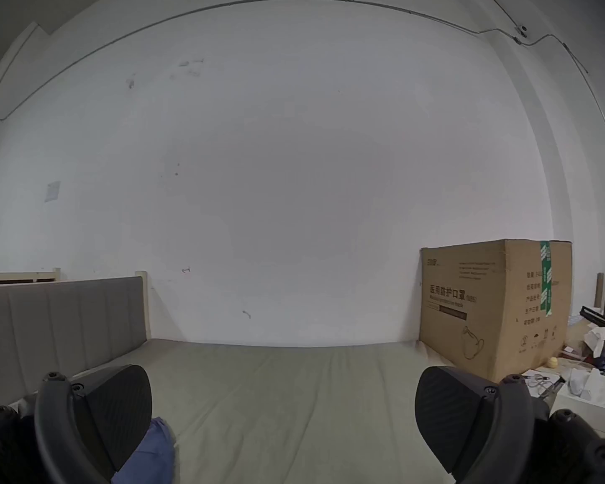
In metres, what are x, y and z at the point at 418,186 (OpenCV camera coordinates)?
(0.657, -0.314, 1.232)

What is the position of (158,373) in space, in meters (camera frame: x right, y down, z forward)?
(-0.535, 0.494, 0.691)

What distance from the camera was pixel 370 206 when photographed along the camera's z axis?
47.83 inches

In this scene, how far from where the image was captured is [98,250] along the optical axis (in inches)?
44.66

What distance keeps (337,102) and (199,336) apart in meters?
1.549

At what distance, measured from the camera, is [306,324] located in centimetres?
115.0

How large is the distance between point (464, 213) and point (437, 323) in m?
0.694

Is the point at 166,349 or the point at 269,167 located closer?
the point at 166,349

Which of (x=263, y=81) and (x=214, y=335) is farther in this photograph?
(x=263, y=81)

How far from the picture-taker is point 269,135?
48.68 inches

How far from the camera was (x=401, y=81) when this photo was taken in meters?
1.302

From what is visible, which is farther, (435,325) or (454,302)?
(435,325)

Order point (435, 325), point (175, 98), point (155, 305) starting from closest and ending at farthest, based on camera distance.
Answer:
1. point (435, 325)
2. point (155, 305)
3. point (175, 98)

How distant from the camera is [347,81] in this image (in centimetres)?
128.7

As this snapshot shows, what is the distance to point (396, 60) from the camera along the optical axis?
132.0 centimetres

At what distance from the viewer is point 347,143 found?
48.98 inches

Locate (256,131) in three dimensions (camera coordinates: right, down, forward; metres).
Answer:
(-0.252, -0.626, 1.237)

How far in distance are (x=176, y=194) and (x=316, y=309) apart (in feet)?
3.228

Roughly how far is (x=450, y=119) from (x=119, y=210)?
2.220m

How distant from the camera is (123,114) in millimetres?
1231

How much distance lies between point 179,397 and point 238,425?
23.9cm

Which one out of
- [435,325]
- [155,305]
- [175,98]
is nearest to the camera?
[435,325]

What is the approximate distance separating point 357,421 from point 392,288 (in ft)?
2.591
